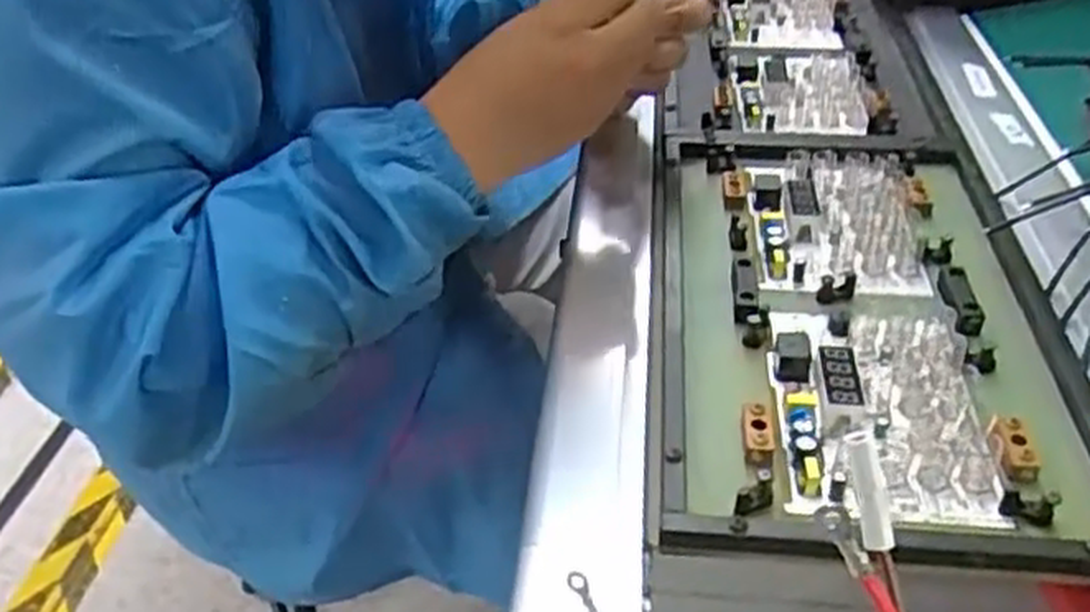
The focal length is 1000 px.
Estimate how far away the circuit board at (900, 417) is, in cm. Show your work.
Endpoints: (772, 314), (1014, 527)
Actual size ≈ 14.9 cm
Size in pixels = √((1014 − 772)² + (527 − 314)²) = 322 px
Distance = focal length × actual size ÷ size in pixels = 1000 × 14.9 ÷ 322 = 46.3 cm
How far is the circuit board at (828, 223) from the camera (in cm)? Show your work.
Endpoints: (753, 233), (917, 234)
Actual size ≈ 9.7 cm
Size in pixels = √((917 − 753)² + (234 − 233)²) = 164 px
Distance = focal length × actual size ÷ size in pixels = 1000 × 9.7 ÷ 164 = 59.1 cm
